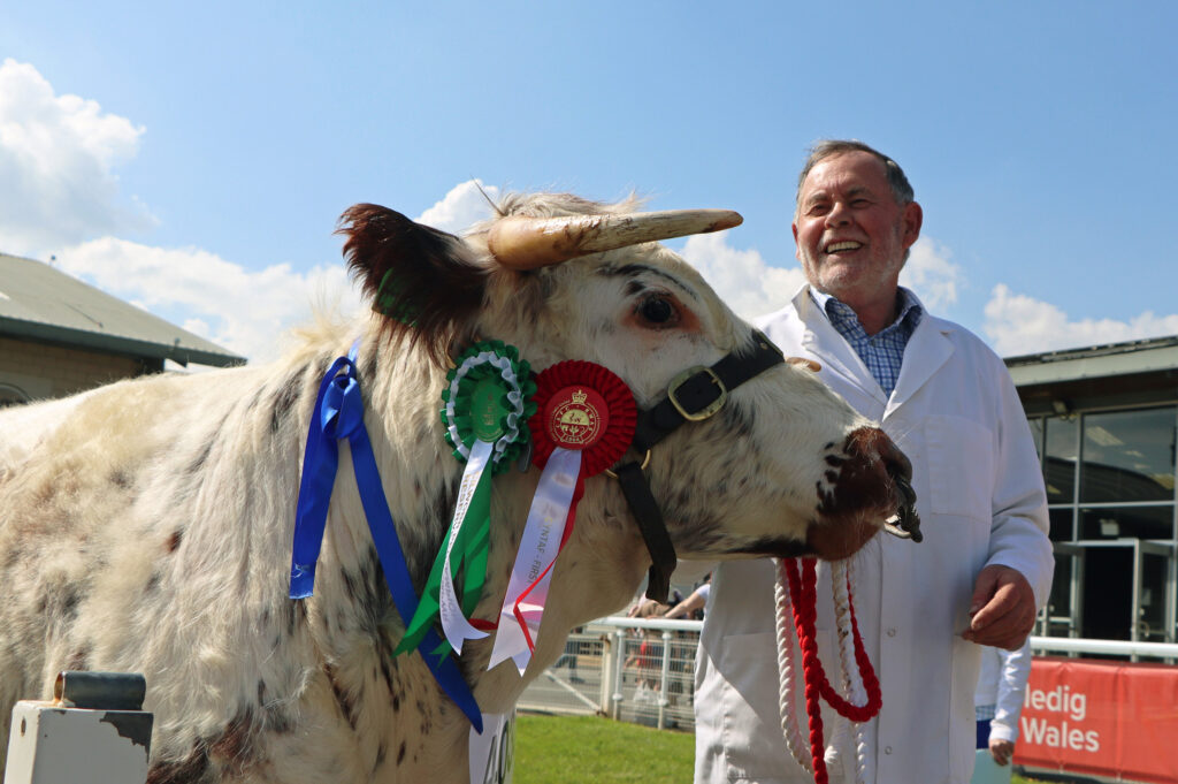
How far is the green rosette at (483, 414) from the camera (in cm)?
225.0
